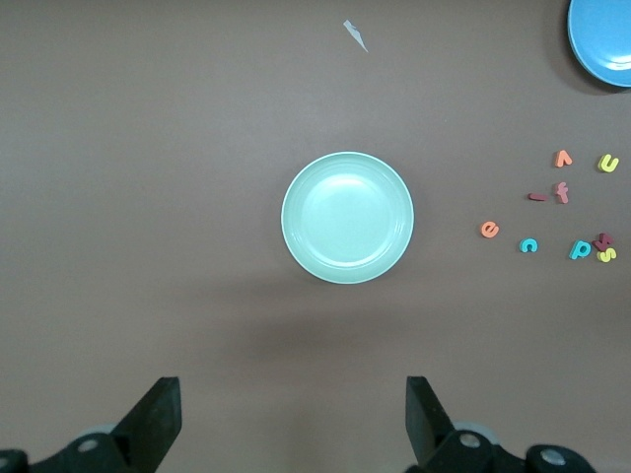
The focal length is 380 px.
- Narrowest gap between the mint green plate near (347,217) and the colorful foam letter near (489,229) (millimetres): 113
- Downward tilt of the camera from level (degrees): 83
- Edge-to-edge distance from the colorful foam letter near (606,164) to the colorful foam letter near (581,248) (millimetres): 109
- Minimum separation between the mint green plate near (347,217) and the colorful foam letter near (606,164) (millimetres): 300
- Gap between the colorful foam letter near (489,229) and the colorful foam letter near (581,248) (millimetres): 123
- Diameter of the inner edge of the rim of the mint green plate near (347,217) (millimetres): 185
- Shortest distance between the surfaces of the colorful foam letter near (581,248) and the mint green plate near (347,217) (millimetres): 264
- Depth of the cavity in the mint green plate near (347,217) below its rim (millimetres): 21
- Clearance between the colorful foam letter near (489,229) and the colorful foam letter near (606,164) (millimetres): 178
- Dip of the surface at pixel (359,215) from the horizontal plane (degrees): 1
